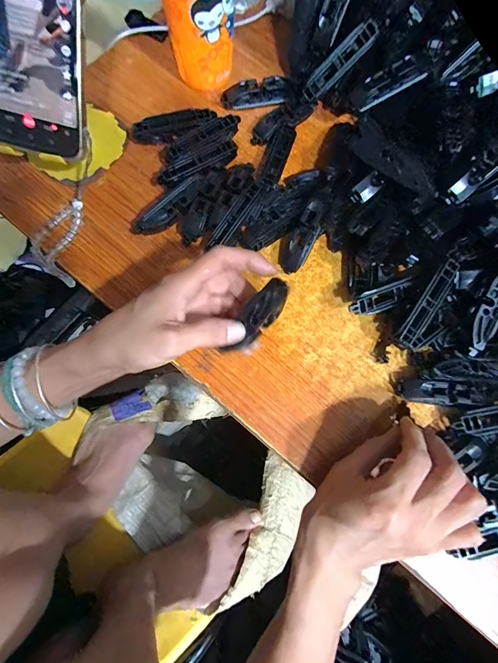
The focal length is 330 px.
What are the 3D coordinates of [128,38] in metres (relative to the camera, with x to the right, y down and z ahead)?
(-0.132, -0.321, 0.358)

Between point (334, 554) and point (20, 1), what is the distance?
431 mm

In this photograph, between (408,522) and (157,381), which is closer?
(408,522)

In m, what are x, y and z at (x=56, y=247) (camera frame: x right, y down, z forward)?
(-0.174, -0.076, 0.295)

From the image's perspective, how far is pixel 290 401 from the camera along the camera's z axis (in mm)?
276

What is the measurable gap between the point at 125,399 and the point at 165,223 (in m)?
0.278

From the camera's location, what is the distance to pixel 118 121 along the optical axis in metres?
0.337

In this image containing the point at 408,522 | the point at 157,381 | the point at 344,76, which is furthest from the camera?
the point at 157,381

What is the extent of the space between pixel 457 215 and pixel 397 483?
218mm

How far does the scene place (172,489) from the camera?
0.465m

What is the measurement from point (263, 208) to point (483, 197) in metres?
0.182

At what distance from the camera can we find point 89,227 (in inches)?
12.04

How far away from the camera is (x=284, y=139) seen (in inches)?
12.48

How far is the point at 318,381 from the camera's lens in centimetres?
28.2

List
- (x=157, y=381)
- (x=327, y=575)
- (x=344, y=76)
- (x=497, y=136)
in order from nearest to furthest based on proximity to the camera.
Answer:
(x=327, y=575)
(x=497, y=136)
(x=344, y=76)
(x=157, y=381)

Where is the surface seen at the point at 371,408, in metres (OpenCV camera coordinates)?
(0.103, 0.065, 0.278)

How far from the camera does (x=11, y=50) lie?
235 millimetres

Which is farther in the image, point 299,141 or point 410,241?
point 299,141

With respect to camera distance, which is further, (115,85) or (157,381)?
(157,381)

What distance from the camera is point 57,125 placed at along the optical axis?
0.845 ft

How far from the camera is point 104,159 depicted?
318 mm

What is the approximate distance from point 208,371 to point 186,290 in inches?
3.35

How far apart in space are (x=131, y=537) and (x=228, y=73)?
1.826 ft
